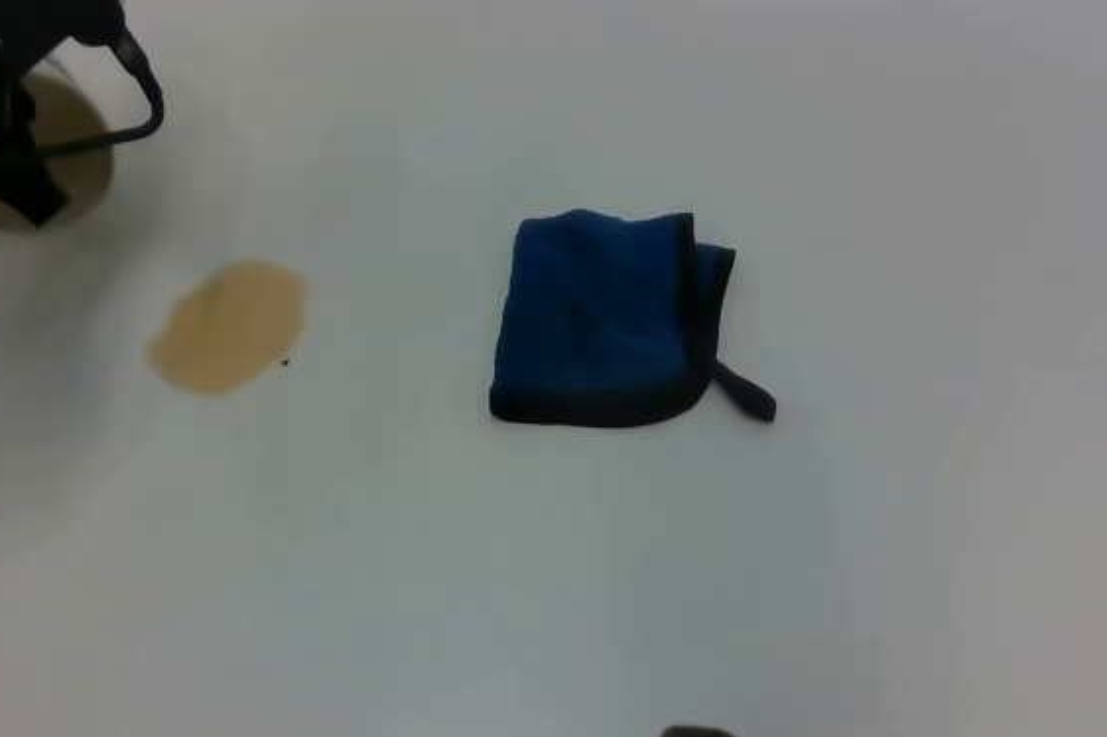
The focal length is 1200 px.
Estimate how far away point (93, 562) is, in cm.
54.9
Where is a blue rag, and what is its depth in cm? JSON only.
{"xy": [615, 300], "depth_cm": 59.6}
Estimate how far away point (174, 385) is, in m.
0.604
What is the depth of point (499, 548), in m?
0.539
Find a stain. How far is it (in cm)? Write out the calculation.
Pixel: (233, 326)
Edges: (162, 375), (303, 278)
Size in pixels = √((303 - 162)² + (375 - 278)²) = 171 px
True size ≈ 9.1 cm
Depth = focal length × true size / size in pixels = 1200 × 9.1 / 171 = 63.9 cm
